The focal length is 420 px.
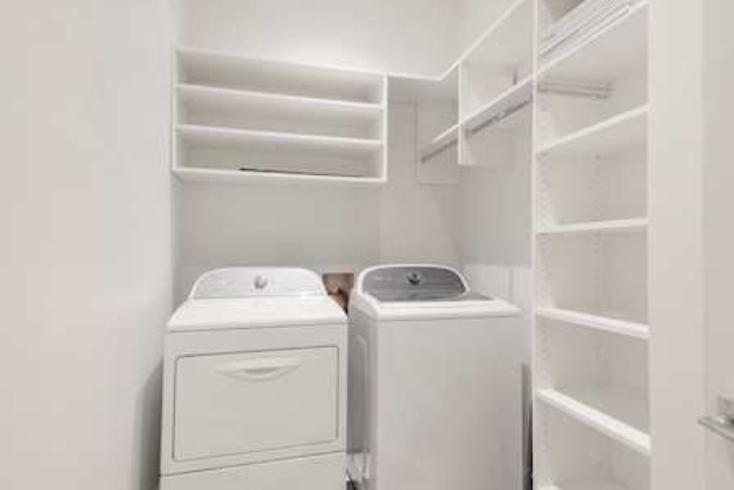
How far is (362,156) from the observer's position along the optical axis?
8.74 ft

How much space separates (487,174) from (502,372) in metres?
1.18

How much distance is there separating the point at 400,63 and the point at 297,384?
2.11 metres

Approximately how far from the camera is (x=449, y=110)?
112 inches

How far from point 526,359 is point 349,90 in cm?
180

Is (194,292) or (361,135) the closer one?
(194,292)

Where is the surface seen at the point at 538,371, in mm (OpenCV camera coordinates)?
(624, 460, 1482)

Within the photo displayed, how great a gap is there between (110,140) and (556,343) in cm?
159

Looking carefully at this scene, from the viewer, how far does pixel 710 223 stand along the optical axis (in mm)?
655

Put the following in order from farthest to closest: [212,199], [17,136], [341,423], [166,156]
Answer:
[212,199]
[166,156]
[341,423]
[17,136]

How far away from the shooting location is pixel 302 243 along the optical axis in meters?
2.63

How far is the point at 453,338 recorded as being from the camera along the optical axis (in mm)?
1792

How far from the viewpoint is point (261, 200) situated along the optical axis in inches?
102

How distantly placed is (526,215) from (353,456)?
4.94 ft

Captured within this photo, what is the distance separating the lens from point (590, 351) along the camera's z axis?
5.01ft

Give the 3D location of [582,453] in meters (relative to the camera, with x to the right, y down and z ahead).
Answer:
(0.79, 0.77, 1.47)

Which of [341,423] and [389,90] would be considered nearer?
[341,423]

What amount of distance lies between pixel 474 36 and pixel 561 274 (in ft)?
5.89

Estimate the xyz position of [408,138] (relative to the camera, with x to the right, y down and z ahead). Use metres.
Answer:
(0.28, -0.69, 2.80)

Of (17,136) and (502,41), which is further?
(502,41)

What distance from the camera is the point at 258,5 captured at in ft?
8.56

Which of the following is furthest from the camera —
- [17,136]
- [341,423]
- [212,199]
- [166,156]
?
[212,199]

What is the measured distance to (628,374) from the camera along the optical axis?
144cm
